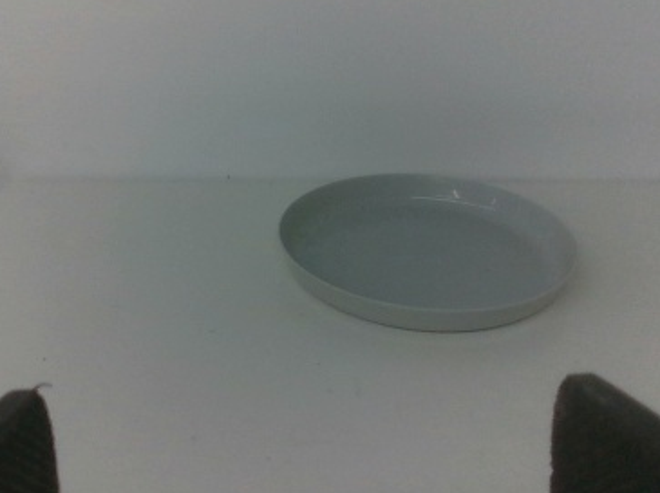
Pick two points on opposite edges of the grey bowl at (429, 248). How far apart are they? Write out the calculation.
Actual size: about 18.2 cm
Edges: (281, 238), (576, 268)
Size in pixels = sqrt((576 - 281)^2 + (268 - 238)^2) = 297 px
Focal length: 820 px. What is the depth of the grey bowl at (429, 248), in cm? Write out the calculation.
Distance = focal length * actual size / size in pixels = 820 * 18.2 / 297 = 50.2 cm
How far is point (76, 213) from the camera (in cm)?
59.0
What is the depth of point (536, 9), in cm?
59.0
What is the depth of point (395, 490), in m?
0.35
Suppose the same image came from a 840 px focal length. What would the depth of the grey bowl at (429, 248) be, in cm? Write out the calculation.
Distance = focal length * actual size / size in pixels = 840 * 18.2 / 297 = 51.5 cm
